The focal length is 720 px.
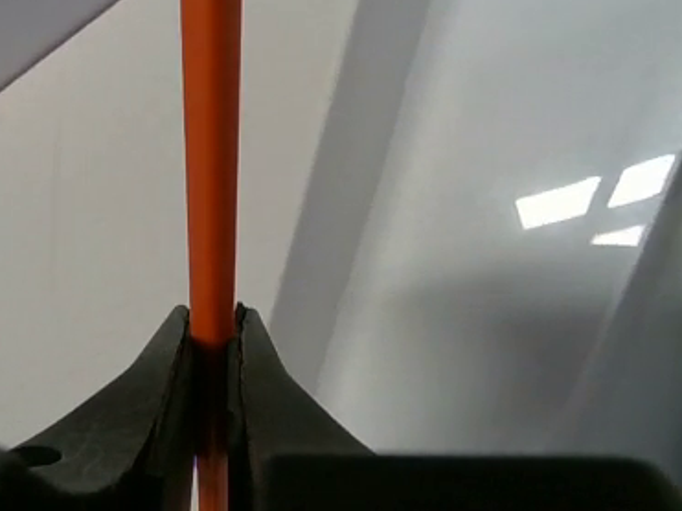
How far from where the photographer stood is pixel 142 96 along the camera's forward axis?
0.891ft

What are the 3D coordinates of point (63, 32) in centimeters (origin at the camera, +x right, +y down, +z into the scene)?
(-11.7, -9.4, 28.9)

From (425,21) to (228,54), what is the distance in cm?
12.3

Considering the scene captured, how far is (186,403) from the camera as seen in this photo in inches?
4.02

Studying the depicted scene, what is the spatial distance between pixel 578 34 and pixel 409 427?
11.7 centimetres

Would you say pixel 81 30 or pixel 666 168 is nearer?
pixel 666 168

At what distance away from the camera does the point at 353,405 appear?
229mm

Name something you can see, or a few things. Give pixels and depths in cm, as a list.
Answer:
- red chopstick (210, 70): 9.0 cm

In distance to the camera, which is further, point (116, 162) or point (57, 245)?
point (57, 245)

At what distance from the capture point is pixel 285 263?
23.8cm

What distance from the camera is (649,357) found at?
0.180 meters

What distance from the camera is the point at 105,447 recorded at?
0.077 meters

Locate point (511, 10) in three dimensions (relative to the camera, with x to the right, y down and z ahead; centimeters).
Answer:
(4.3, -6.3, 19.0)

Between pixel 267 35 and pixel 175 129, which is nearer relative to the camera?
pixel 267 35

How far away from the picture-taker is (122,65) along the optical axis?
0.277 metres

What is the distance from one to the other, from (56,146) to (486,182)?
197mm

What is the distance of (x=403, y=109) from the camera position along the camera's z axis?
8.18 inches

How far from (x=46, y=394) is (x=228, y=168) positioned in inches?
10.55
